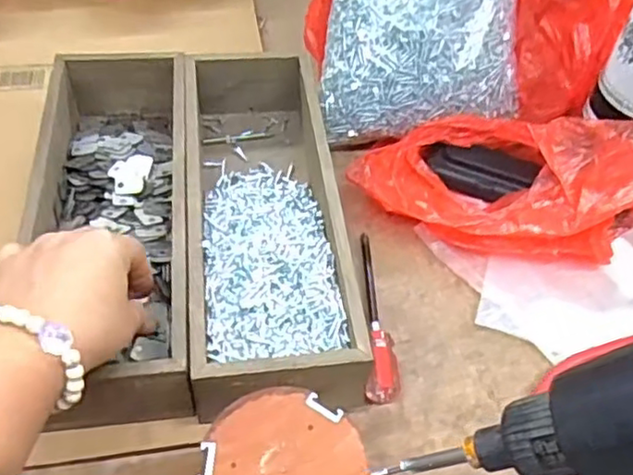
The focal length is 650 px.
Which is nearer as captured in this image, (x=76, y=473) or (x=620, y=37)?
(x=76, y=473)

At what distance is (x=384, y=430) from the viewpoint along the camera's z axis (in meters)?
0.41

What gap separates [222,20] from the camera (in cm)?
65.3

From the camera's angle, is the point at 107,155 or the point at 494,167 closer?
the point at 107,155

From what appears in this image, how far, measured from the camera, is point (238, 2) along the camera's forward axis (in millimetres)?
671

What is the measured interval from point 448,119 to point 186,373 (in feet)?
0.96

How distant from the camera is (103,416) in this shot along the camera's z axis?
1.234ft

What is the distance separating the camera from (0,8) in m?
0.62

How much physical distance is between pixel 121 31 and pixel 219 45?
93mm

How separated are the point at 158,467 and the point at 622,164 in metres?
0.37

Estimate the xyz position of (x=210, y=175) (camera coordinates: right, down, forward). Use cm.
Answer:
(-8.3, -4.9, 50.8)

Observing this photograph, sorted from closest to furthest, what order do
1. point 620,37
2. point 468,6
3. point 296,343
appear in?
point 296,343 < point 620,37 < point 468,6

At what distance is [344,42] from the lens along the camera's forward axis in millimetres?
526

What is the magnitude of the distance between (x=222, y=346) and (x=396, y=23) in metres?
0.29

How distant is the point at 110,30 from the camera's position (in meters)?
0.62

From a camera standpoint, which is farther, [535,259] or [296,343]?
[535,259]

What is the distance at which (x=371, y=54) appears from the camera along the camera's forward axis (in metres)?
0.52

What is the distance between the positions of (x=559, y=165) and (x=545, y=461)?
0.34 metres

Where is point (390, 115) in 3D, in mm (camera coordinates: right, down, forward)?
(60, -98, 527)

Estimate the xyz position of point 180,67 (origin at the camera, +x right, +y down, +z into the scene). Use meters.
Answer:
(-0.104, -0.130, 0.500)

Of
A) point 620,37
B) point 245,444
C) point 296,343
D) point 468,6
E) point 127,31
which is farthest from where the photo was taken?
point 127,31

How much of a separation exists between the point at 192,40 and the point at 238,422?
433 millimetres

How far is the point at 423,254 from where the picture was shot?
0.50 metres
